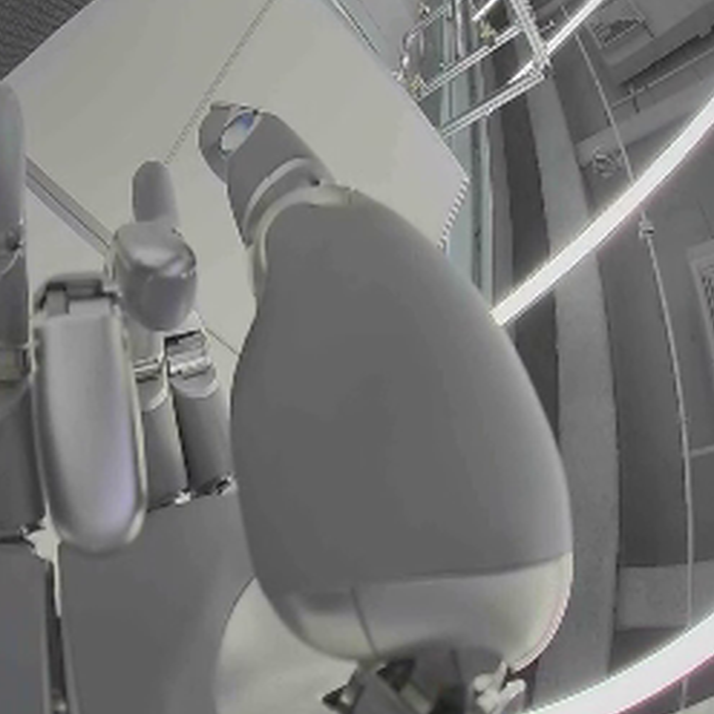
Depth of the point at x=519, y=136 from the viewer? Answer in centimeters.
254.7
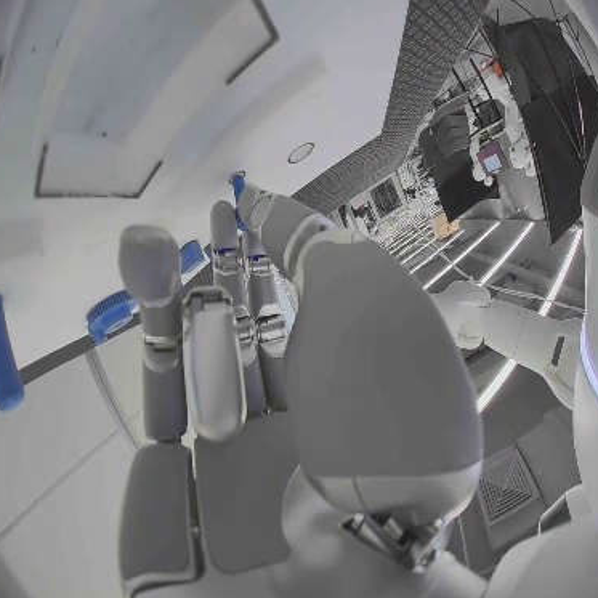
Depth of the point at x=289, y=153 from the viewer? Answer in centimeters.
13.9
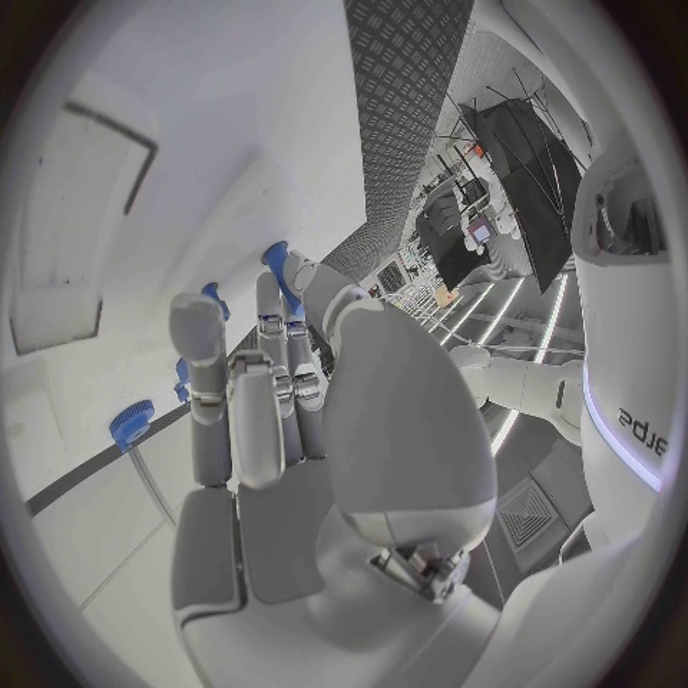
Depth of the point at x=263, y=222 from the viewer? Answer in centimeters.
10.0
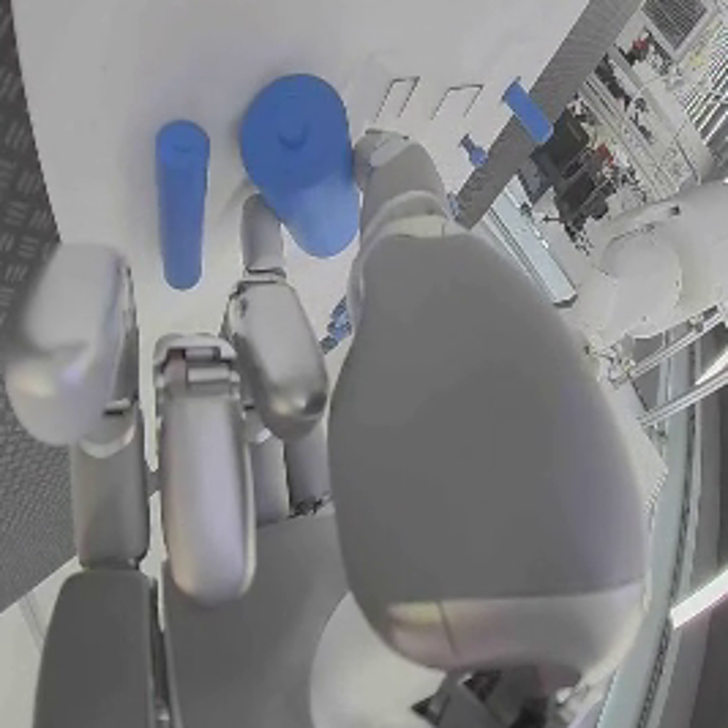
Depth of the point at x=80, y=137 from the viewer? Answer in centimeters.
6.2
